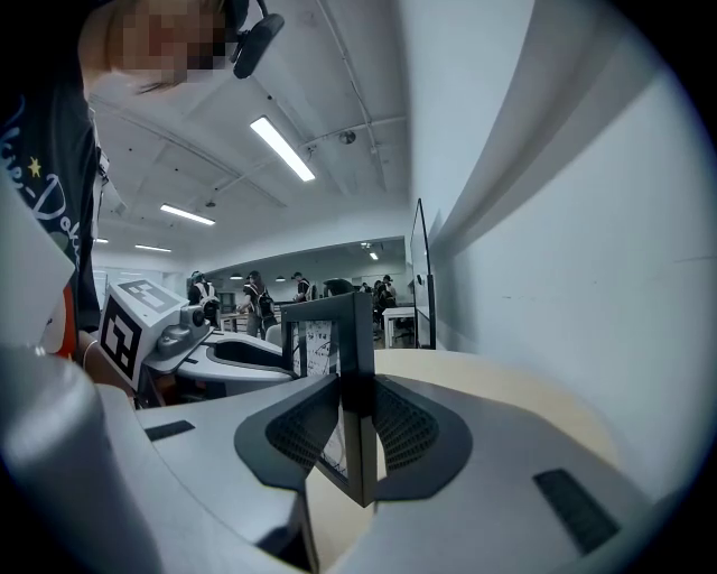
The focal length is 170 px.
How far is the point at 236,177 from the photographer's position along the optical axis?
232.7 cm

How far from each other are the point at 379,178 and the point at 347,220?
1013 mm

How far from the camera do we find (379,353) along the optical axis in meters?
0.829

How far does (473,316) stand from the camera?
1021 mm

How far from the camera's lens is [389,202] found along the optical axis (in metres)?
3.043

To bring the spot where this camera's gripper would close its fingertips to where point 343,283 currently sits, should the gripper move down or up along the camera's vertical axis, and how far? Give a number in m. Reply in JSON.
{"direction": "up", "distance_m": 0.093}

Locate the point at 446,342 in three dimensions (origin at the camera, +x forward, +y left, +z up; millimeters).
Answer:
(1747, -1021, -604)

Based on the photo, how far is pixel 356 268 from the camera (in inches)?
174.27

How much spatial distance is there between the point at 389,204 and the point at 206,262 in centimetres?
571.4

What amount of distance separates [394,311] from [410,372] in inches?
92.97

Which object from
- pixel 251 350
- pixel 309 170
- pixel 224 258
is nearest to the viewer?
pixel 251 350

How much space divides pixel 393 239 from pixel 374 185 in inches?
45.18

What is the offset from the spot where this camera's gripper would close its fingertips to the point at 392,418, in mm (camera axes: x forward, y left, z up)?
(-28, -27, -18)

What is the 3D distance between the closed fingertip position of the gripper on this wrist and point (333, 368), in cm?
1.0

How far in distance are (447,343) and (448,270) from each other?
0.815 m

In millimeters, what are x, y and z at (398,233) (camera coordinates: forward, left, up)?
(3054, -781, 1063)

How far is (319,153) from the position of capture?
6.661 feet

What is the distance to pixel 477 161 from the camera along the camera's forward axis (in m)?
0.429

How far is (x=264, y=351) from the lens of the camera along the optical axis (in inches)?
6.27

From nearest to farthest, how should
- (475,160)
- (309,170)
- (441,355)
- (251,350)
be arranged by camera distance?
1. (251,350)
2. (475,160)
3. (441,355)
4. (309,170)

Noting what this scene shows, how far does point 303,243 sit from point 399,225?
6.842 ft

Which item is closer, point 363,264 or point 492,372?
point 492,372

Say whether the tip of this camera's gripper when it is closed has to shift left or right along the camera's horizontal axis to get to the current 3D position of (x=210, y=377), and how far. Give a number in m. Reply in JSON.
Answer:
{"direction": "left", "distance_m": 0.105}

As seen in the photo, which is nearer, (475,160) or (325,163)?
(475,160)

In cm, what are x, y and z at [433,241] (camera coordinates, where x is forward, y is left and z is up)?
(142.2, -69.0, 43.8)

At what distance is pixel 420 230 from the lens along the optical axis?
121.4 centimetres

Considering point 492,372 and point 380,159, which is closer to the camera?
point 492,372
